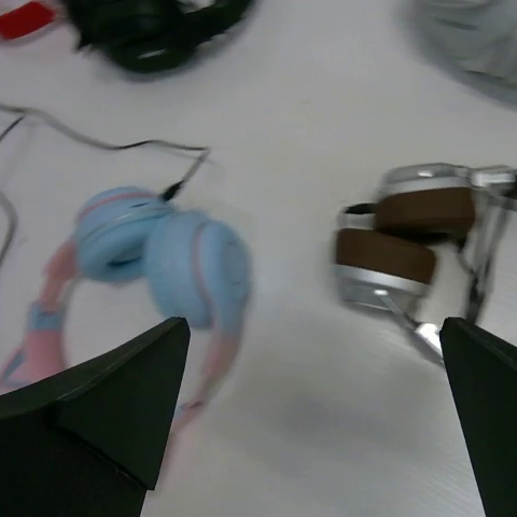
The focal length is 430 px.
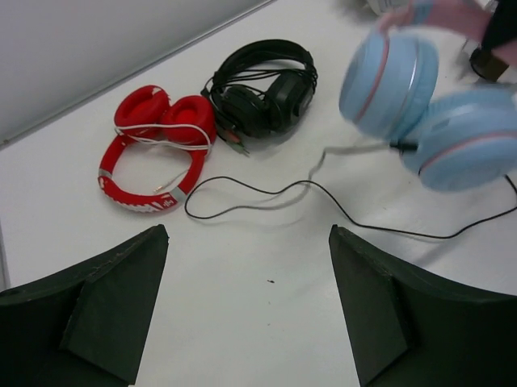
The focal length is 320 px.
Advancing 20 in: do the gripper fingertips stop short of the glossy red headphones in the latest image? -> no
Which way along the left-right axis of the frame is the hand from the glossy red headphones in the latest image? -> right
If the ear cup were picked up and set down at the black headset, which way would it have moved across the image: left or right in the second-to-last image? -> left
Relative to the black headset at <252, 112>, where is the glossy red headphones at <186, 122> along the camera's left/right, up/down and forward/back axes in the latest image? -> left 4 in, down 0 in, forward 1 in
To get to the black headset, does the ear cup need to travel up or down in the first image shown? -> up
